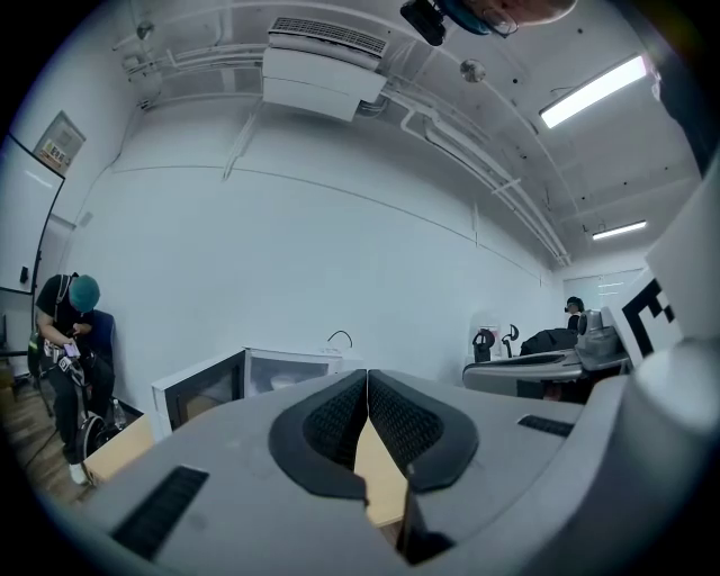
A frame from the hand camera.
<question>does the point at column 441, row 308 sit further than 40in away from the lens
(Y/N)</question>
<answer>Y</answer>
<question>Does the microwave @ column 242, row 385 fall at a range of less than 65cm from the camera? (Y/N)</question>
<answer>Y</answer>
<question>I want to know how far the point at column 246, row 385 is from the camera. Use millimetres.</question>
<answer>about 440mm</answer>
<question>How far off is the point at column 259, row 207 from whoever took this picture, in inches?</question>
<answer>about 39.1in</answer>
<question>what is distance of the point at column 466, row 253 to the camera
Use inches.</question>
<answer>about 64.3in</answer>
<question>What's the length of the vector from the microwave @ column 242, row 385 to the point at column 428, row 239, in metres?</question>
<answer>about 1.606m</answer>
